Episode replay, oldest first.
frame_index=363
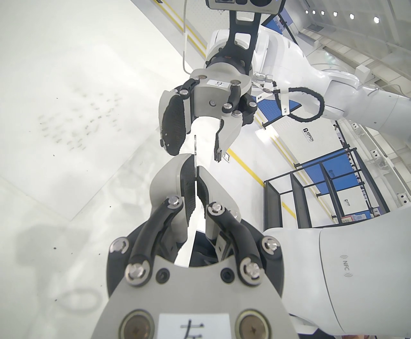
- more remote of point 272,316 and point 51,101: point 51,101
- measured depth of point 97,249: 18.7cm
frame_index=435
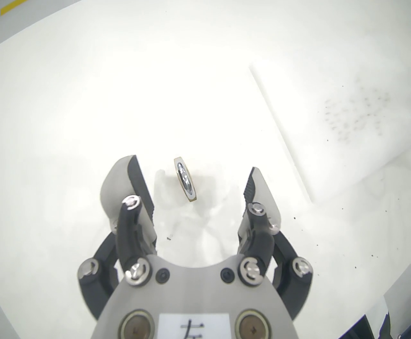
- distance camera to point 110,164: 17.1cm
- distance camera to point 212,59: 19.1cm
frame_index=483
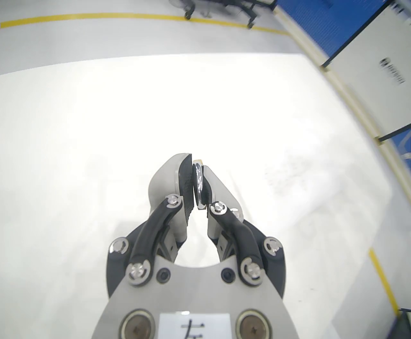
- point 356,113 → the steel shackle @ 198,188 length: 334.8cm
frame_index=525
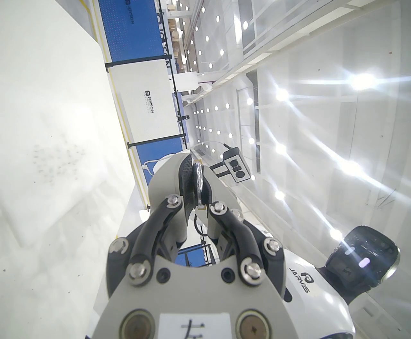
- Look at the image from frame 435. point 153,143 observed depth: 17.7cm
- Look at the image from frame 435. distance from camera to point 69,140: 16.8cm
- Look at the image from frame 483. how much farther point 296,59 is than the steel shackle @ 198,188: 39.4cm
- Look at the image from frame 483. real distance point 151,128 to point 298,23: 364.1cm
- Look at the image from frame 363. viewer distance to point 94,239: 18.8cm
